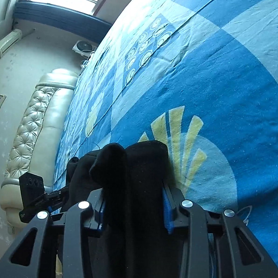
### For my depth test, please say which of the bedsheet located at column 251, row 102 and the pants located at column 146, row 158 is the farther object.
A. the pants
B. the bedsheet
A. the pants

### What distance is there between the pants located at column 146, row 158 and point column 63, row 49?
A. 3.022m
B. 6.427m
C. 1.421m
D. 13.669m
A. 3.022m

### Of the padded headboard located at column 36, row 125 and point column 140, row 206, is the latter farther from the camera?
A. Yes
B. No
B. No

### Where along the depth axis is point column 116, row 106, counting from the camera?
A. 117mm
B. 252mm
B. 252mm

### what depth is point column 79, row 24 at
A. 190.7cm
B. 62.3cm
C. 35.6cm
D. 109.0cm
A. 190.7cm

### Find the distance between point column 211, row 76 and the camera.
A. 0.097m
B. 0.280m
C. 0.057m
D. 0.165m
A. 0.097m

